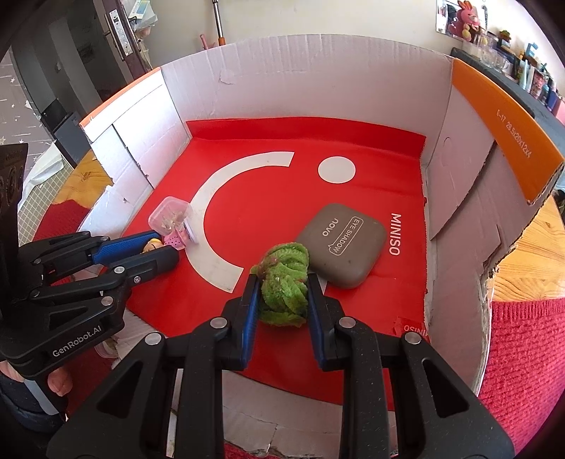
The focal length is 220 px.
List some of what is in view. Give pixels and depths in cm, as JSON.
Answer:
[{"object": "green toy", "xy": [284, 282], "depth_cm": 10.3}, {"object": "case", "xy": [343, 244], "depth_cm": 12.0}, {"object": "box", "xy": [311, 78], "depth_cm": 15.1}]

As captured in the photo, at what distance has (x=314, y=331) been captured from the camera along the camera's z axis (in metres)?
0.080

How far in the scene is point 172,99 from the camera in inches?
7.78

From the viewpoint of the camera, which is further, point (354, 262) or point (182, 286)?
point (182, 286)

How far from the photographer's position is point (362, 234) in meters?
0.121

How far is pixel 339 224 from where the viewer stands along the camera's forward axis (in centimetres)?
12.8

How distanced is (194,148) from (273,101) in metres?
0.112

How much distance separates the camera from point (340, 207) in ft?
0.446

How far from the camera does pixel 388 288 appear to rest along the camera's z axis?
4.58 inches

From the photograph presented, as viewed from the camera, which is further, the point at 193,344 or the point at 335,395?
the point at 335,395

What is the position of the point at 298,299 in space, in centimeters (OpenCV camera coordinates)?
(0.9, 3.6, 10.1)

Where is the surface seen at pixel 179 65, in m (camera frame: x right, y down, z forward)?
(-0.105, -0.164, 0.161)

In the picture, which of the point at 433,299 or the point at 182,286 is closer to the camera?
the point at 433,299

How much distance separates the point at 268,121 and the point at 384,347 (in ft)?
0.667

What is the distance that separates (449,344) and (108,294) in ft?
0.581

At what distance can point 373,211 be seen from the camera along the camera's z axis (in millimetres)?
150

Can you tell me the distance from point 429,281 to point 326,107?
0.160 metres

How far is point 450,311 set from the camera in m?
0.084
